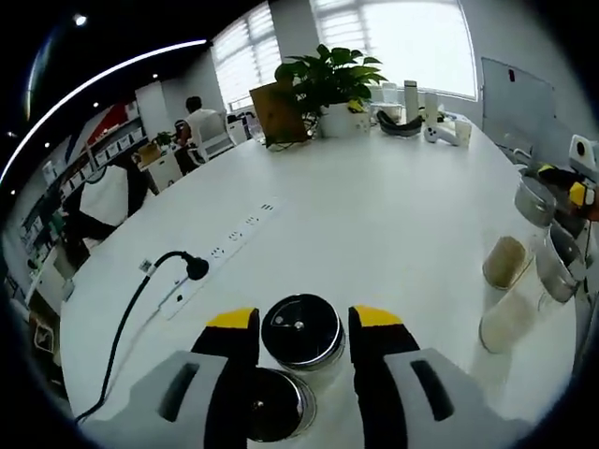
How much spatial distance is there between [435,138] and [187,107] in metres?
2.546

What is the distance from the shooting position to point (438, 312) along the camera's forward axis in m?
0.148

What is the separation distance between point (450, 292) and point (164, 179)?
8.872ft

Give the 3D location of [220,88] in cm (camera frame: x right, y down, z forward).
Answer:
(-170.3, -265.5, 298.0)

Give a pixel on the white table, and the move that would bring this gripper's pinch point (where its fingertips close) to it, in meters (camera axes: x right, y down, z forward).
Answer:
[374, 215], offset (0.106, -0.060, 0.161)

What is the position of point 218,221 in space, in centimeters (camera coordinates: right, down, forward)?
(-17.0, -0.1, 35.6)

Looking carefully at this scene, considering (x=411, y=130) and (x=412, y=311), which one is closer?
(x=412, y=311)

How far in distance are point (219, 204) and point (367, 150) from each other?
418 millimetres

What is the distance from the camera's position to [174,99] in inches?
130.10

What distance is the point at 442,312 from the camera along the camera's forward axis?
14.6 cm

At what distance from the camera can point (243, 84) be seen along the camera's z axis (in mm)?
2684

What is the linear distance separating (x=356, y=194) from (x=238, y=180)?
0.324 meters

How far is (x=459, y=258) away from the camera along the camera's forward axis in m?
0.188

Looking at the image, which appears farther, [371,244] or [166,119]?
[166,119]

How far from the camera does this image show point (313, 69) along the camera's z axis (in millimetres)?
524

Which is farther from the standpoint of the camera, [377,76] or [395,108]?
[395,108]

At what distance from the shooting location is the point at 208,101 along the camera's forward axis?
10.799 ft

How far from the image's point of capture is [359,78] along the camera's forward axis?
20.80 inches

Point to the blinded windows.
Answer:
(393, 42)
